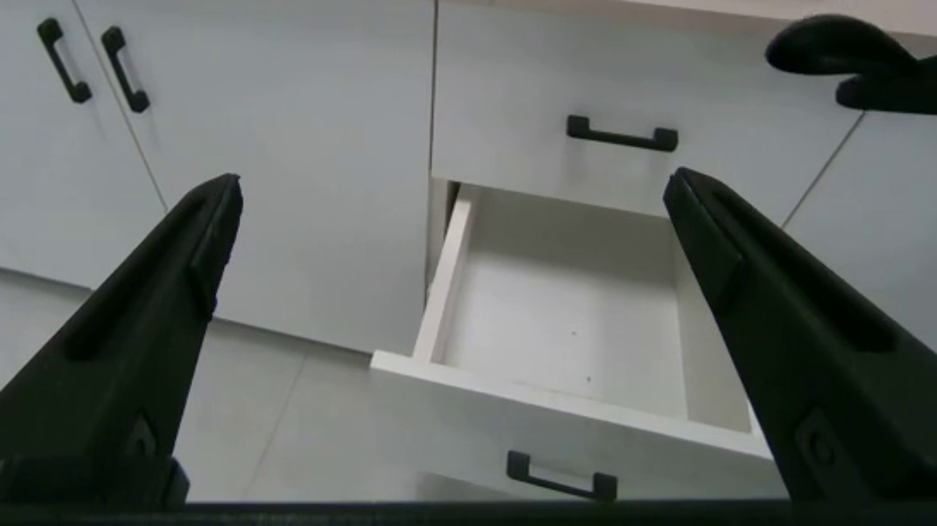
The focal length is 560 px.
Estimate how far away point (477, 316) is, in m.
0.711
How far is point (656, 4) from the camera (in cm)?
42.8
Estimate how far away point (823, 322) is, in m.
0.083
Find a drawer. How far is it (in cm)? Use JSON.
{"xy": [535, 69], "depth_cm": 50.7}
